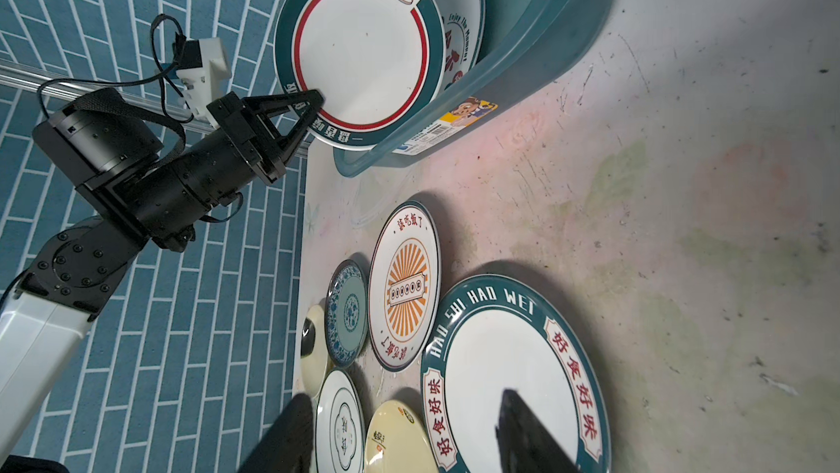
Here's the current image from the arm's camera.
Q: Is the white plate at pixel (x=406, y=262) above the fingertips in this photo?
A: yes
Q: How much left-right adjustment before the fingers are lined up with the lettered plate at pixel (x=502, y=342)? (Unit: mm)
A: right 91
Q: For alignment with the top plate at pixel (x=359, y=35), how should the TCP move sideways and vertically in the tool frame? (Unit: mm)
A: left 39, up 84
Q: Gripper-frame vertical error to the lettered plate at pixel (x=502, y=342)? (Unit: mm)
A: down 133
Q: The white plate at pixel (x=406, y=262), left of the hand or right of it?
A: right
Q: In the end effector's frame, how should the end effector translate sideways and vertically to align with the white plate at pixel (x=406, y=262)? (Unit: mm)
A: right 13, down 153
